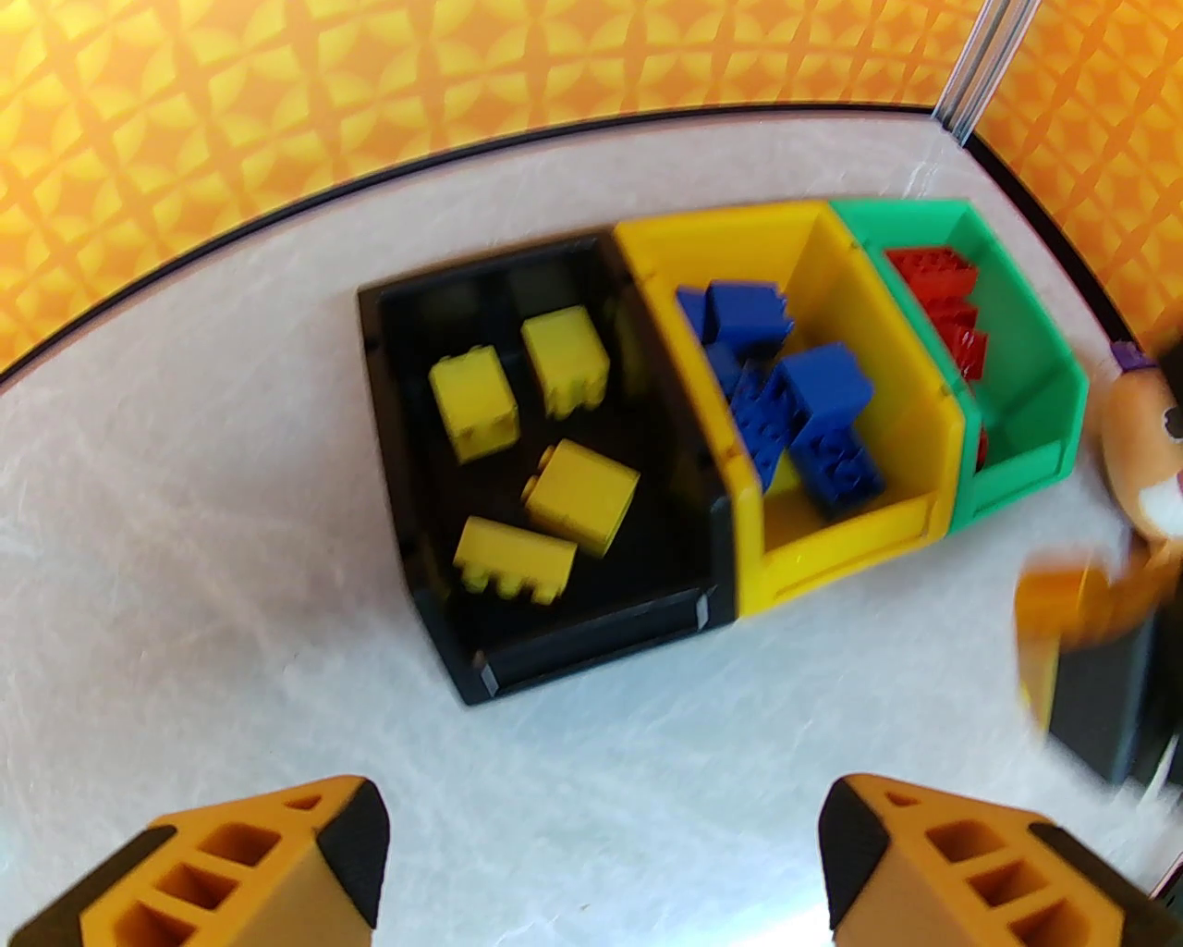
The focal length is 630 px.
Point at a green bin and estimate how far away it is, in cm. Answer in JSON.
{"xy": [1029, 396], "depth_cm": 30.0}
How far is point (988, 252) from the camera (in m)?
0.29
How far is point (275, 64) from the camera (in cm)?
27.1
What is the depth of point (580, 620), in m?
0.24
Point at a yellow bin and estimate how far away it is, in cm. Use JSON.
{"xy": [790, 550], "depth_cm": 24.8}
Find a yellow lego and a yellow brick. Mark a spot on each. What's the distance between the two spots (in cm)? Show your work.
Yellow lego: pixel (478, 409), depth ≈ 27.9 cm
Yellow brick: pixel (568, 356), depth ≈ 29.1 cm
Offset in the image plane ≈ 4.9 cm
Depth offset = 29.1 − 27.9 = 1.2 cm
Straight-line distance = √(offset in the image plane² + depth offset²) = √(4.9² + 1.2²) = 5.0 cm
